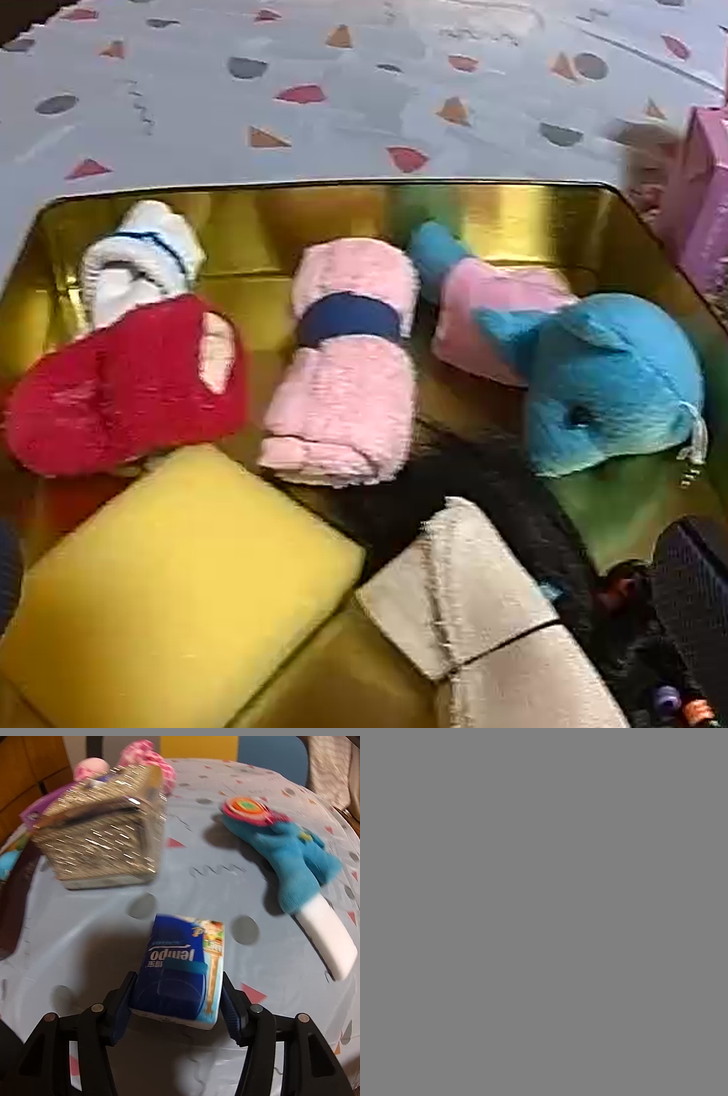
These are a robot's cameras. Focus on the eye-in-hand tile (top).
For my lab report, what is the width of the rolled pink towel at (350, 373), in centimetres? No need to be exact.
4 cm
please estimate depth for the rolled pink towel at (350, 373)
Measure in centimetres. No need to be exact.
26 cm
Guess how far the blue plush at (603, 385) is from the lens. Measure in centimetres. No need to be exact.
25 cm
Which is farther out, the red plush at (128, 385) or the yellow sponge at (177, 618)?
the red plush
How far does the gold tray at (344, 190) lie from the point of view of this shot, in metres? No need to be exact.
0.34 m
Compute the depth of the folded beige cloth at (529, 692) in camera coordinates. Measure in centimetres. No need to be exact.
17 cm
